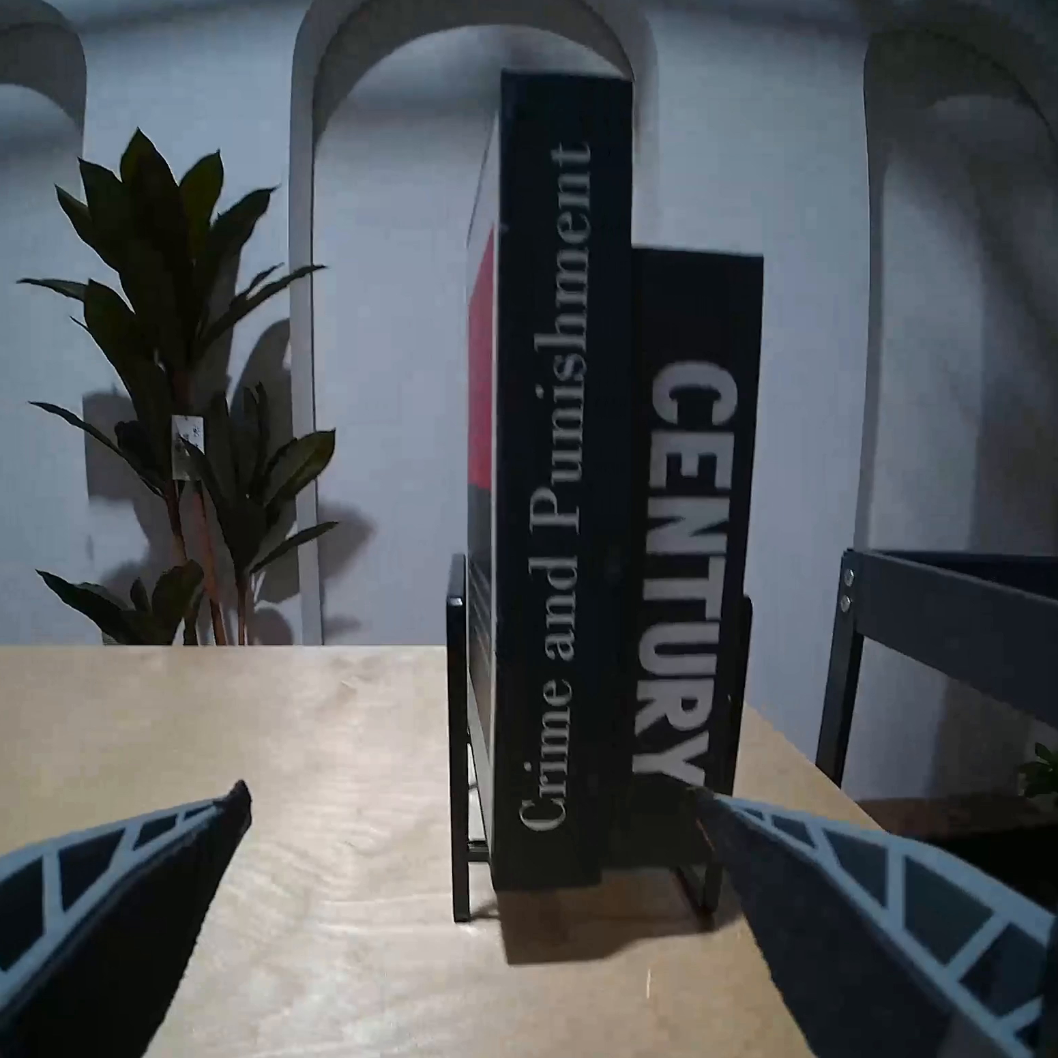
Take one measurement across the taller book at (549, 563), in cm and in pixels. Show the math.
True size ≈ 26.5 cm
Edges: (548, 888), (551, 74)
Size in pixels = √((551 - 548)² + (888 - 74)²) = 814 px
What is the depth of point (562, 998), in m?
0.23
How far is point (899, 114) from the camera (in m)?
1.46
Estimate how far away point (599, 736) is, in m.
0.23
